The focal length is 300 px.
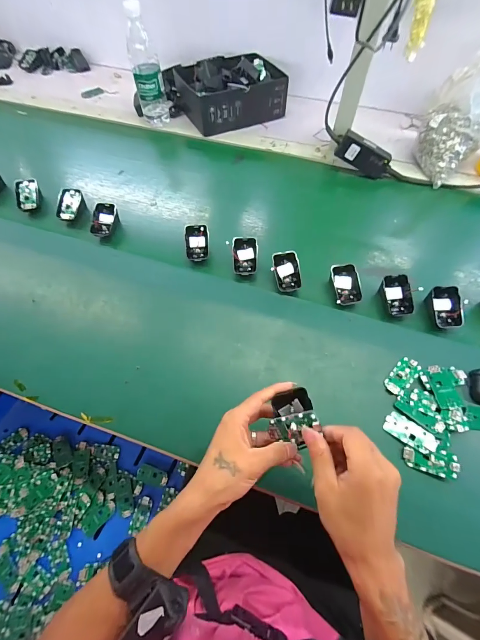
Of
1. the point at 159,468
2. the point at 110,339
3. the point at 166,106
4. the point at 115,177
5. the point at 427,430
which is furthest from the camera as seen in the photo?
the point at 166,106

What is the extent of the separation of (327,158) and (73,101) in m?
0.730

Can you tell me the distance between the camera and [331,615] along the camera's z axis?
43.1cm

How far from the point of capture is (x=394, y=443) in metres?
0.419

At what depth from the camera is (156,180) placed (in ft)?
2.323

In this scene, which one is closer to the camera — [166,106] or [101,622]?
[101,622]

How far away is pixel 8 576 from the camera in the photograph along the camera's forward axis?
533 millimetres

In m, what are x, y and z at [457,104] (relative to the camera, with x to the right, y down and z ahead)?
(0.477, -0.473, 0.666)

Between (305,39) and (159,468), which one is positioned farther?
(305,39)

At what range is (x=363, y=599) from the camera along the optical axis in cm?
26.8

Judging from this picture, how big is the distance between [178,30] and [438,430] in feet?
3.943

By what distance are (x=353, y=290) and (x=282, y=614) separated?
1.569 ft

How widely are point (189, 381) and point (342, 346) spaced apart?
0.254 meters

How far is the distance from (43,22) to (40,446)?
132.2 cm

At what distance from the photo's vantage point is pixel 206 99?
27.69 inches

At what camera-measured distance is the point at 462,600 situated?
0.849 meters

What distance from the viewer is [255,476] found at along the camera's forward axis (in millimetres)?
311

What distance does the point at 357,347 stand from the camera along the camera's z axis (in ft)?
1.570

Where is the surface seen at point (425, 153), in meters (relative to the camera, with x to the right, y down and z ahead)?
(0.412, -0.369, 0.675)

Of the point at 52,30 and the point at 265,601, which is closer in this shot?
the point at 265,601

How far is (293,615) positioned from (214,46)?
134.5 cm

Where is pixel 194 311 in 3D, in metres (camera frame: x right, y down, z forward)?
(-0.080, -0.016, 0.539)

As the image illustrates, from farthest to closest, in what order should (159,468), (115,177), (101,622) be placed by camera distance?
(115,177) → (159,468) → (101,622)
